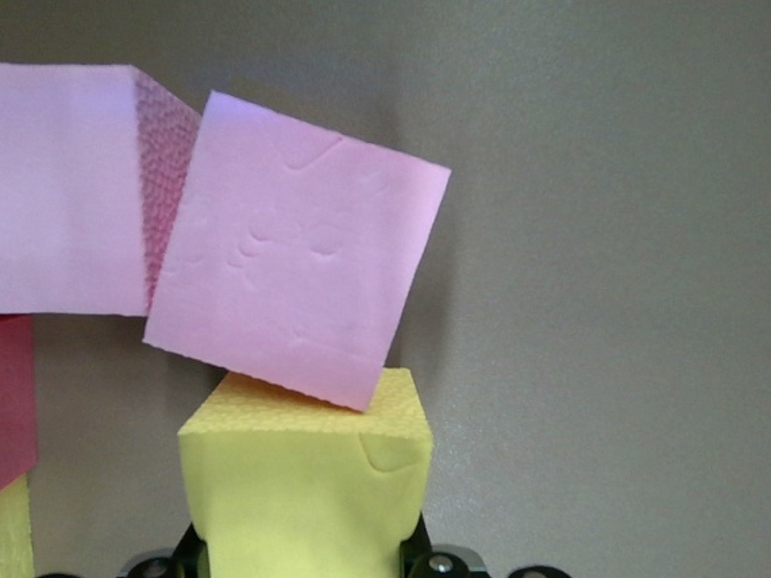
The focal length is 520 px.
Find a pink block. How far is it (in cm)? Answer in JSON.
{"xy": [305, 222], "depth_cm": 12.5}
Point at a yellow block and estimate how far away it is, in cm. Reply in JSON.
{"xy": [305, 486], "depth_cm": 12.5}
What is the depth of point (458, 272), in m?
0.185
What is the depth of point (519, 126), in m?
0.177
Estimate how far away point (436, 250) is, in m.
0.184
